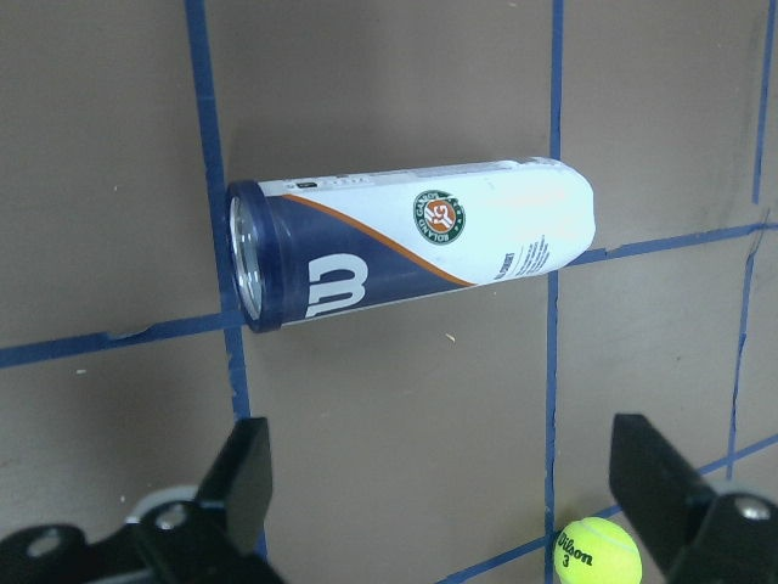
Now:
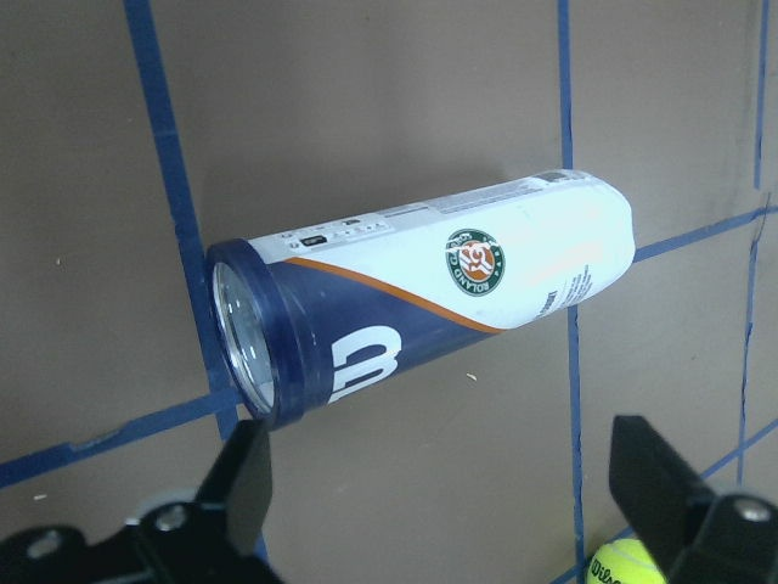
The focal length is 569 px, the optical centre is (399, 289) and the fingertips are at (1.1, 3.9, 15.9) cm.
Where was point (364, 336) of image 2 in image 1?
[336, 260]
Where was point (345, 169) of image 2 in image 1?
[350, 142]
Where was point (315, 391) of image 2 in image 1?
[293, 301]
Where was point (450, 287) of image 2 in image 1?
[413, 233]
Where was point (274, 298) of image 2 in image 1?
[267, 223]
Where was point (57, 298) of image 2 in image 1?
[111, 217]
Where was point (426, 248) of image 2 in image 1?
[397, 200]
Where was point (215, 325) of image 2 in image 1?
[230, 254]
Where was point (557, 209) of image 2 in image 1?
[521, 186]
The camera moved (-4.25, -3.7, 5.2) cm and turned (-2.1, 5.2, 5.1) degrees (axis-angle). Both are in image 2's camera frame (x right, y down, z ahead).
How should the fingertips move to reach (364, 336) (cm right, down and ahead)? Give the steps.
Match in image 1: (336, 260)
Lens distortion: small
Without the rotation = (336, 260) rotated by (2.1, -5.2, -5.1) degrees = (280, 247)
Shift in y = 247 − 336 = -89 px
Pixels from centre = 247 − 289 = -42 px
Depth = (focal length × move down − pixels from centre × move ahead) / shift = (569 × (-3.7) − (-42) × 5.2) / (-89) = (-2105.3 − (-218.4)) / (-89) = -1886.9 / (-89) = 21.2 cm
Right of the camera = (x − centre x) × depth / focal length = (364 − 399) × 21.2 / 569 = -1.3 cm
Down from the camera = (y − centre y) × depth / focal length = (336 − 289) × 21.2 / 569 = 1.8 cm
Offset = (right, down, depth) − fingertips = (-1.3, 1.8, 21.2) − (1.1, 3.9, 15.9) = (-2.4, -2.1, 5.3) cm
If I closed now, would that point be between the fingertips? no
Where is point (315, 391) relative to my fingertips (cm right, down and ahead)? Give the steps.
Match in image 1: (293, 301)
Lens distortion: small
Without the rotation = (293, 301) rotated by (2.1, -5.2, -5.1) degrees = (239, 292)
Shift in y = 292 − 391 = -99 px
Pixels from centre = 292 − 289 = 3 px
Depth = (focal length × move down − pixels from centre × move ahead) / shift = (569 × (-3.7) − 3 × 5.2) / (-99) = (-2105.3 − 15.6) / (-99) = -2120.9 / (-99) = 21.4 cm
Right of the camera = (x − centre x) × depth / focal length = (315 − 399) × 21.4 / 569 = -3.2 cm
Down from the camera = (y − centre y) × depth / focal length = (391 − 289) × 21.4 / 569 = 3.8 cm
Offset = (right, down, depth) − fingertips = (-3.2, 3.8, 21.4) − (1.1, 3.9, 15.9) = (-4.3, -0.1, 5.5) cm
If I closed now, would that point be between the fingertips? no
